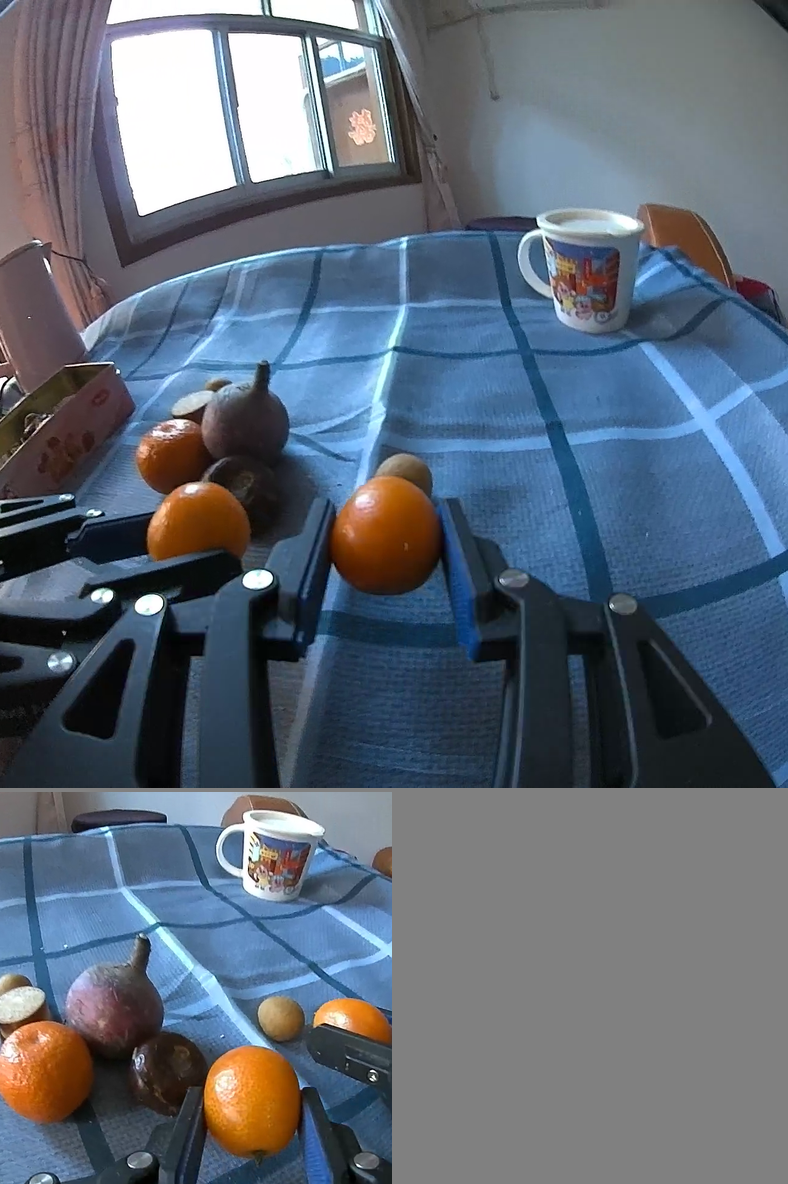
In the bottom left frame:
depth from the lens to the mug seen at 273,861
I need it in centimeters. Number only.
35.6
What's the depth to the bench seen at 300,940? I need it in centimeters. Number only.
31.1
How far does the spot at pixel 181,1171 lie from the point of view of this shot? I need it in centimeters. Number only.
7.5
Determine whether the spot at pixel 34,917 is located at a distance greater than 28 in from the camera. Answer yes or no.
No.
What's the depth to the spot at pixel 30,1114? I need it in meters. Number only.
0.122
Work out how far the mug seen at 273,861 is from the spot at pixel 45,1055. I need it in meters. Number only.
0.322
